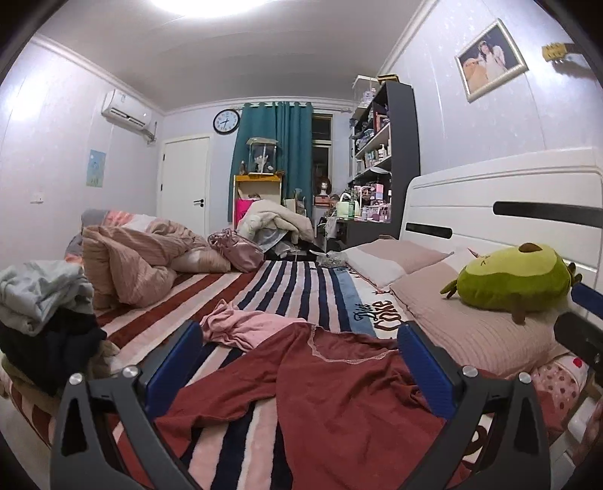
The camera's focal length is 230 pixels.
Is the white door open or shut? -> shut
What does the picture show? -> A wide-angle view of a cluttered bedroom, with clothes and bedding spread over a striped bed and two gripper jaws in the foreground.
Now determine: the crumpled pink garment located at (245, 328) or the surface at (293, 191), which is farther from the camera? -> That's the surface at (293, 191).
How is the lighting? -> The room is brightly lit by a ceiling light that looks overexposed at the top.
